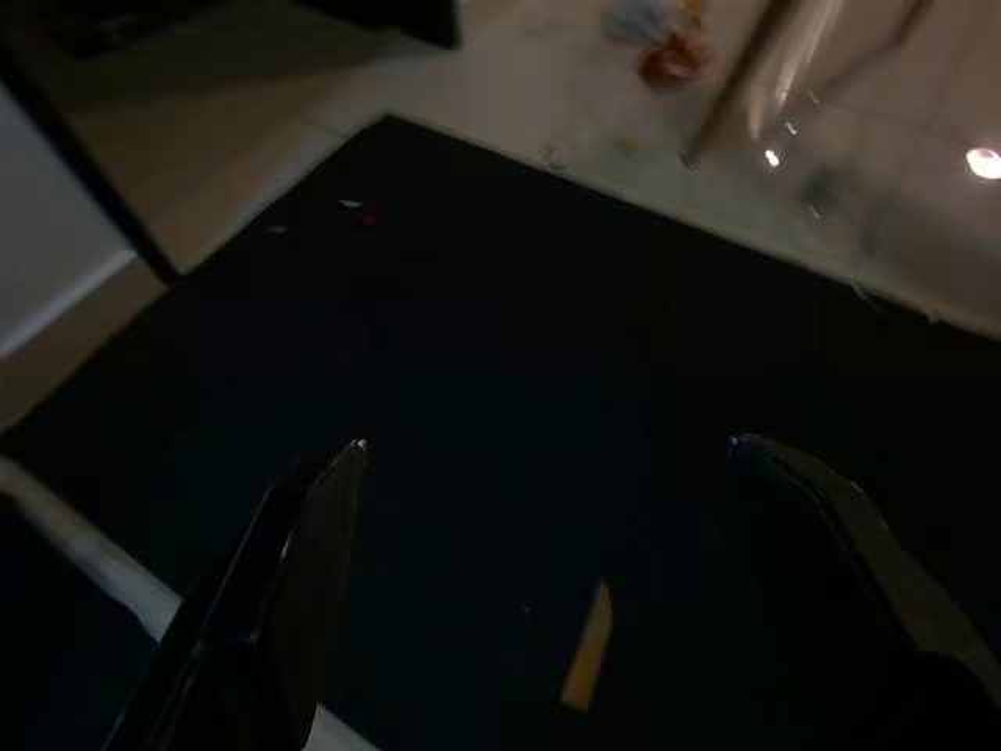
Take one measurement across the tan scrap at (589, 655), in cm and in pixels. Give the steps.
True size ≈ 12.8 cm
Edges: (572, 708), (610, 596)
Size in pixels = √((610 − 572)² + (708 − 596)²) = 118 px
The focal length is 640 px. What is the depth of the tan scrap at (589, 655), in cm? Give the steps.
Distance from the camera = focal length × true size ÷ size in pixels = 640 × 12.8 ÷ 118 = 69.4 cm
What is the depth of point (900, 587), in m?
0.071
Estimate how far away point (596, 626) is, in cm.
74.3
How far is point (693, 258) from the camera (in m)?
1.014
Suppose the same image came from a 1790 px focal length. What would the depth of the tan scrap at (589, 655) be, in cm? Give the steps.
Distance from the camera = focal length × true size ÷ size in pixels = 1790 × 12.8 ÷ 118 = 194.2 cm
